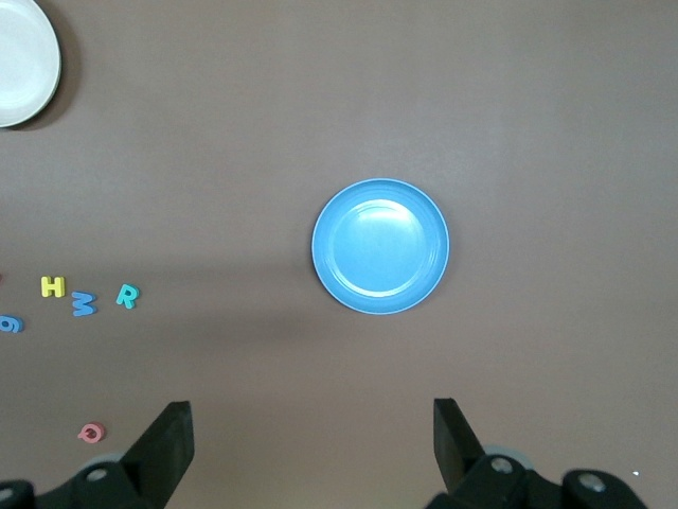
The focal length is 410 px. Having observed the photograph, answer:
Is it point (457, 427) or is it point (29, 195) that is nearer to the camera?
point (457, 427)

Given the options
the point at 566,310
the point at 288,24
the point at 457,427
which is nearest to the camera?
the point at 457,427

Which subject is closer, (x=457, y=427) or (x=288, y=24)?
(x=457, y=427)

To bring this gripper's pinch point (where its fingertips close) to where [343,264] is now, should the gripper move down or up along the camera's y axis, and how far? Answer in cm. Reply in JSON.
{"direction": "up", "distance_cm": 4.7}

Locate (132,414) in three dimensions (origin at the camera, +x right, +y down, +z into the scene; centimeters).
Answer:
(-33.4, 25.3, 65.2)

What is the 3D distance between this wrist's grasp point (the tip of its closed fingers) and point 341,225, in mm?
457

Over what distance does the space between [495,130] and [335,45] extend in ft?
0.862

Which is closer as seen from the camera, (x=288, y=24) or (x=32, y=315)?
(x=288, y=24)

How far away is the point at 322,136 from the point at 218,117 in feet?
0.508

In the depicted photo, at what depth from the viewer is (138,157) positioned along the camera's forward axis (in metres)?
0.607

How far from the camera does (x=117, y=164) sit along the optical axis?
609 millimetres

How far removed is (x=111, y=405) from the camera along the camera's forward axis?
651 mm

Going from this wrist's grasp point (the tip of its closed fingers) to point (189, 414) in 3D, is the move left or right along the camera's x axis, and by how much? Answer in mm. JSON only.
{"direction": "left", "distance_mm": 49}

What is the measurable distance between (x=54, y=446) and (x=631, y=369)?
0.931 meters

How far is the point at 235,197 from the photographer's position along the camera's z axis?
612 mm

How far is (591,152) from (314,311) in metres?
0.474

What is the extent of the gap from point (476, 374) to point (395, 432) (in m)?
0.157

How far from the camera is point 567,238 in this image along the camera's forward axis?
24.05 inches

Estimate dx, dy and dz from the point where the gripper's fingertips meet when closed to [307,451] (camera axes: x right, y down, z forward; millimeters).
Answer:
(-43, 254, 492)

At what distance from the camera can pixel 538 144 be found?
1.956ft

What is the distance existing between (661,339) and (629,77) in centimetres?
39.6

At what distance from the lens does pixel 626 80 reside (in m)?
0.583

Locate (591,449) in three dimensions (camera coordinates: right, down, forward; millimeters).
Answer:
(400, 308, 648)

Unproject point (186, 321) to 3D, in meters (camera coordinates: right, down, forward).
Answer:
(-0.239, 0.102, 0.635)

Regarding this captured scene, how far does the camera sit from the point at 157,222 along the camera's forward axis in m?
0.618

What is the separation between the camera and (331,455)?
656 millimetres

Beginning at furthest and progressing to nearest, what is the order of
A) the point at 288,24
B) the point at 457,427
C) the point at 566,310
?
the point at 566,310, the point at 288,24, the point at 457,427
